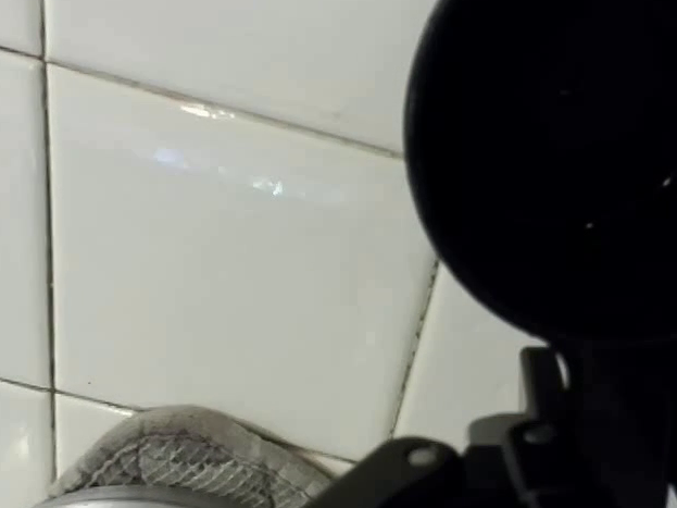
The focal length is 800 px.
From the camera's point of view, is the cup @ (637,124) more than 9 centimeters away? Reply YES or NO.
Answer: YES.
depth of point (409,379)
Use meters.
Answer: 0.25 meters.
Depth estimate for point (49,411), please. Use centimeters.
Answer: 28 centimeters.
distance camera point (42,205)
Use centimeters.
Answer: 24 centimeters.
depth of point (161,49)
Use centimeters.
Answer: 21 centimeters.
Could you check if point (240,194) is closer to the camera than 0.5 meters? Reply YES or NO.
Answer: YES.
